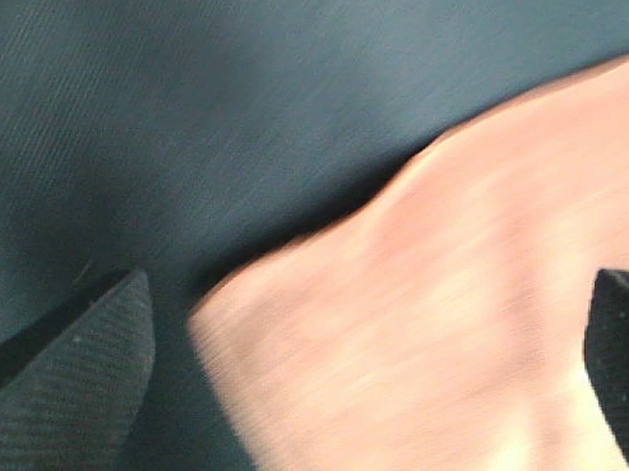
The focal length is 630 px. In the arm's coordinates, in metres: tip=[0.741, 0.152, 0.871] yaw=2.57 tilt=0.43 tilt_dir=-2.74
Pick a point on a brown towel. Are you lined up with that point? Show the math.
Brown towel: at (401, 346)
Spot straight below the gripper: (278, 221)
Offset right in the picture ≈ 0.053 m
Offset up in the picture ≈ -0.054 m
Picture right, in the arm's axes = (cos(yaw), sin(yaw)) = (cos(2.57), sin(2.57)) = (-0.841, 0.541)
Picture up, in the arm's axes = (-sin(yaw), cos(yaw)) = (-0.541, -0.841)
Move = offset right × picture right + offset up × picture up = 0.053 × (-0.841, 0.541) + (-0.054) × (-0.541, -0.841) = (-0.015, 0.074) m
Target = tip + move = (0.741, 0.152) + (-0.015, 0.074) = (0.726, 0.226) m
Distance to move = √((-0.015)² + 0.074²) = 0.076 m
Lined up (within 0.02 m)? 0.076 ≥ 0.02, so no
